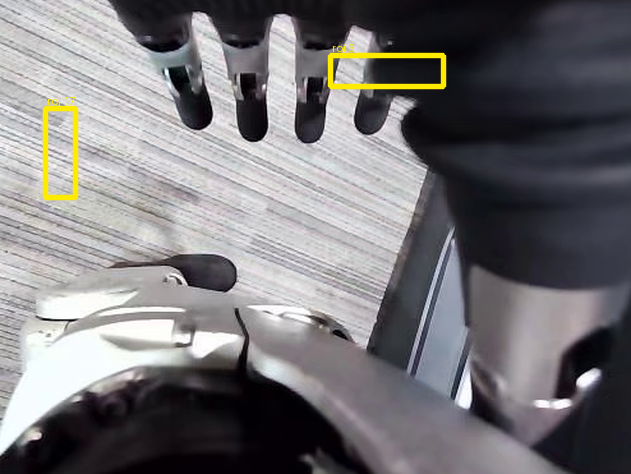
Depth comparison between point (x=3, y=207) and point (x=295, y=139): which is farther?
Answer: Point (x=295, y=139).
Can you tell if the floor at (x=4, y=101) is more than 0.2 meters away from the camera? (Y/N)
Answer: Y.
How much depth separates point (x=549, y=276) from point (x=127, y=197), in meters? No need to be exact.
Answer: Approximately 0.48 meters.
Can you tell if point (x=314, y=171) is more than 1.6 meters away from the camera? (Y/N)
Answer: N.
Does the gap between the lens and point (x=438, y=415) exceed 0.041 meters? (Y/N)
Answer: Y.
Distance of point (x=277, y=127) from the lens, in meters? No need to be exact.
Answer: Approximately 0.63 meters.
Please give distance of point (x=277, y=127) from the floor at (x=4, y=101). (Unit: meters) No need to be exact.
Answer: Approximately 0.38 meters.
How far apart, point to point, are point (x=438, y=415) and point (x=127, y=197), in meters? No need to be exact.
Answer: Approximately 0.56 meters.
